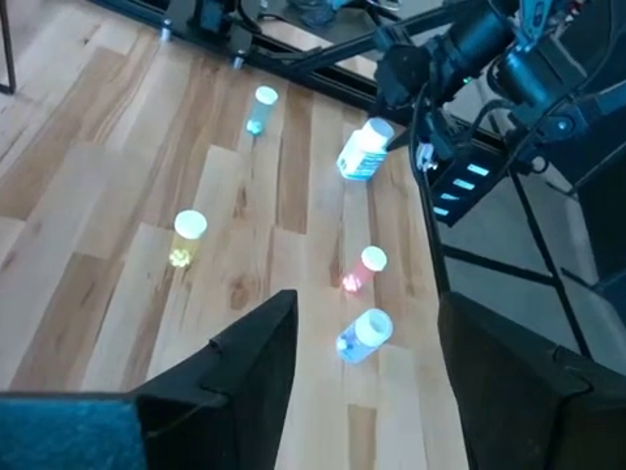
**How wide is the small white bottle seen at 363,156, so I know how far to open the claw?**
roughly 5.5 centimeters

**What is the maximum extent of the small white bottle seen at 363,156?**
It comes to about 8.9 centimeters.

